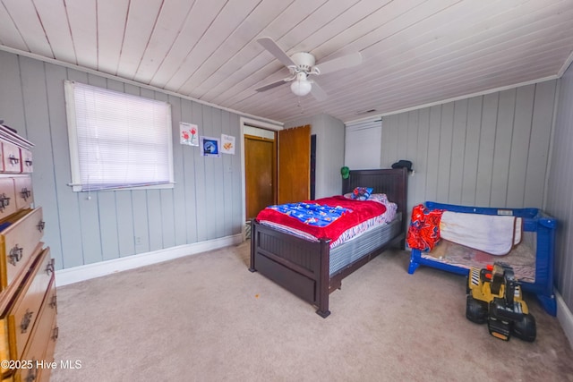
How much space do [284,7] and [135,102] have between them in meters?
2.28

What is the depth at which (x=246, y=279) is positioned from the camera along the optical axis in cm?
244

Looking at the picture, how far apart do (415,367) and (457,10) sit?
7.78ft

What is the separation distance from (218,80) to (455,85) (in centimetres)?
281

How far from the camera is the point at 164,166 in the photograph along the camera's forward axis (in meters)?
2.90

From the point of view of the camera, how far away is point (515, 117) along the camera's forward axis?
8.02 feet

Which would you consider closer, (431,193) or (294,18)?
(294,18)

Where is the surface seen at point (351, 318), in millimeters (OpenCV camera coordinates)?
(566, 1109, 1795)

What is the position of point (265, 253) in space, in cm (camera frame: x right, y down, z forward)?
(-25, 74, 243)

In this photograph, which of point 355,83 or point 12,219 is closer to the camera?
point 12,219

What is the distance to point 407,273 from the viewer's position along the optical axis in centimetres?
261

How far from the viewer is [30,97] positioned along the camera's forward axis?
204 cm

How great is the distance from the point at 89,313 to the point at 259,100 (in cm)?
302

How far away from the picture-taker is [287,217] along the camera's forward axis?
2225 millimetres

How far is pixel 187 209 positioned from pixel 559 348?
12.9 feet

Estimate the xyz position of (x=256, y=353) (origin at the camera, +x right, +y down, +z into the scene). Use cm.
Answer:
(-21, 114, 144)

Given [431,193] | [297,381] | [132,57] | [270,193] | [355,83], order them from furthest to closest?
[270,193] > [431,193] > [355,83] > [132,57] > [297,381]

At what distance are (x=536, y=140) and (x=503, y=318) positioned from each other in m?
2.11

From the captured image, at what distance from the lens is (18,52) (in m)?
1.93

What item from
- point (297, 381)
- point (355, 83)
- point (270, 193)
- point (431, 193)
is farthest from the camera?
point (270, 193)

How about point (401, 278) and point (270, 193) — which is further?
point (270, 193)

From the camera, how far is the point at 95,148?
2385 mm

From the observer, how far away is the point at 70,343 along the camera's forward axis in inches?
59.1
